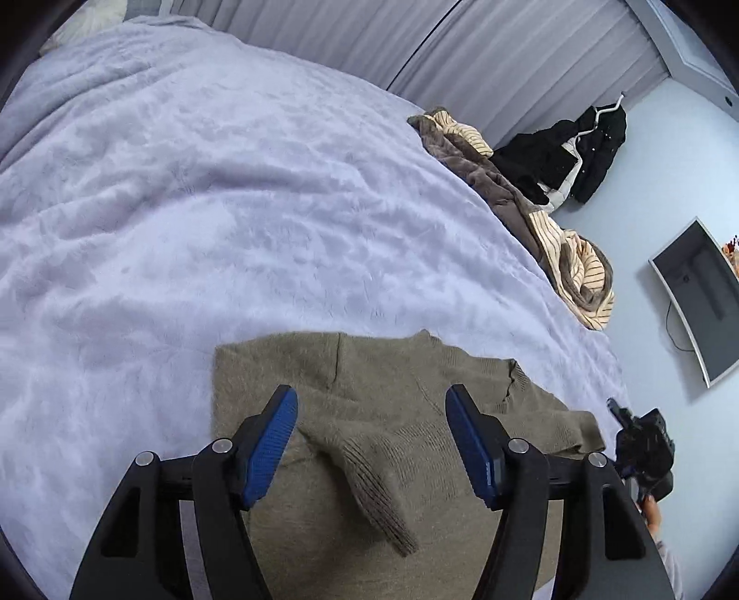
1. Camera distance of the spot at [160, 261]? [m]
0.18
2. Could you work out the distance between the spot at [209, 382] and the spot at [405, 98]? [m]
1.66
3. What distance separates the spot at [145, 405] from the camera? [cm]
13
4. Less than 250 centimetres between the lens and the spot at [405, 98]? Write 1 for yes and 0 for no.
1
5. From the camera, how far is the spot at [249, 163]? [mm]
272
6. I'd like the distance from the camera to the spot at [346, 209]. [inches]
12
